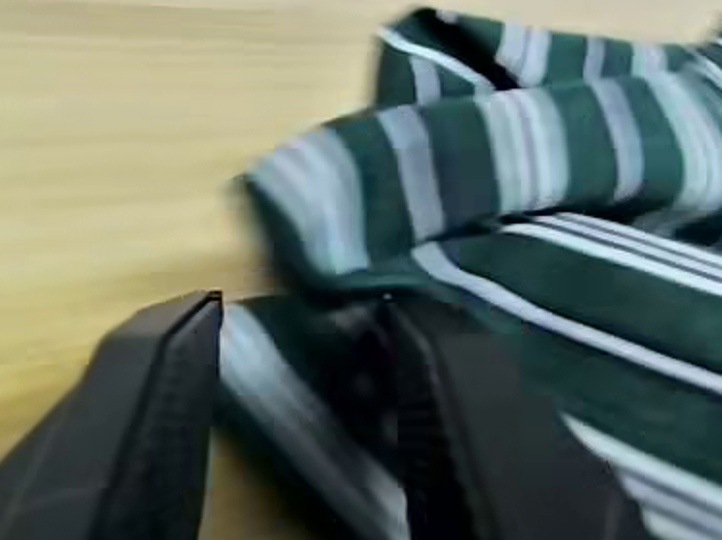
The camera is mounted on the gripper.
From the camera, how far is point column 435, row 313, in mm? 89
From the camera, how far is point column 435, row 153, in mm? 133
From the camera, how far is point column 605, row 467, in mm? 65
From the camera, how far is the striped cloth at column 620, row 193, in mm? 145
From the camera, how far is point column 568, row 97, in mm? 149
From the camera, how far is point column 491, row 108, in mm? 138
